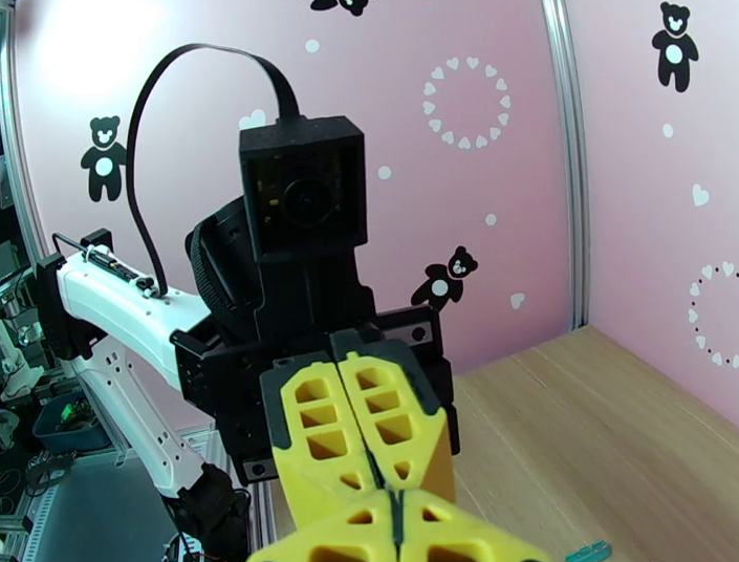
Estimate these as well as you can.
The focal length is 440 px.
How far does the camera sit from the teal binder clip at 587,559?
roughly 0.381 m
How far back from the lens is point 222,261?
roughly 0.222 m
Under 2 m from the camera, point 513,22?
yes
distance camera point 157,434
roughly 0.424 m
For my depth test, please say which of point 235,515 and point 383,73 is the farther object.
point 383,73
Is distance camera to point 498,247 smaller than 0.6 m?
no
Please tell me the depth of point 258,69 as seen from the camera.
roughly 0.650 m
